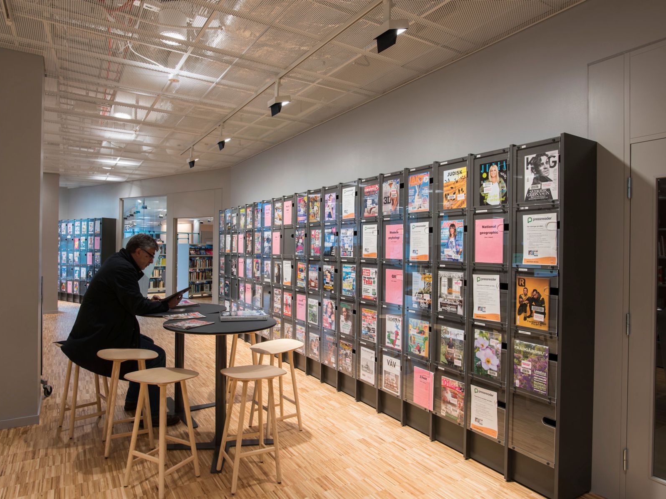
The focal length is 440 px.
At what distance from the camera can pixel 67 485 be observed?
3185 millimetres

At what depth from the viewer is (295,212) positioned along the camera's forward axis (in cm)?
638

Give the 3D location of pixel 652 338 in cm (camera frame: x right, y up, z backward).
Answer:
(222, -62, -309)

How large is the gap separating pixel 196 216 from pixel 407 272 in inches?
318

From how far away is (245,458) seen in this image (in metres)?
3.69

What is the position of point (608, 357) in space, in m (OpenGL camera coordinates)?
(2.05, -0.81, -3.31)

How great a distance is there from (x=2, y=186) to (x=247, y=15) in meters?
2.84

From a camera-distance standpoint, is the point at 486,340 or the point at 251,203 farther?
the point at 251,203

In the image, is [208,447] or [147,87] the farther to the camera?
[147,87]

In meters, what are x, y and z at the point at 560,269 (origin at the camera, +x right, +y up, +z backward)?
(1.63, -0.14, -3.17)

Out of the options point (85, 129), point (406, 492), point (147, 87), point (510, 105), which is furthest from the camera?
point (85, 129)

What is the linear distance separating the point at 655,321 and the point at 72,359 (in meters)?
4.60

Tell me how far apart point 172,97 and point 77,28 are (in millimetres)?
1786

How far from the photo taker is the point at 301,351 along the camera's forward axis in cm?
628

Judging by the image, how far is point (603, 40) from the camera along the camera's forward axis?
3360 millimetres

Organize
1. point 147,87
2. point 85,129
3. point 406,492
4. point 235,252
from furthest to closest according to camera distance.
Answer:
point 235,252 > point 85,129 > point 147,87 > point 406,492

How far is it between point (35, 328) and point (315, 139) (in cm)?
450

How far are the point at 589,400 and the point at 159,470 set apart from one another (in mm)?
3198

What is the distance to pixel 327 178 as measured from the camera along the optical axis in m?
6.52

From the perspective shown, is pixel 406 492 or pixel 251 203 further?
pixel 251 203

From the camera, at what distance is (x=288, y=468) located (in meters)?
3.54

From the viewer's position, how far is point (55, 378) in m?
5.74

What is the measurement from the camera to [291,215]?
649cm
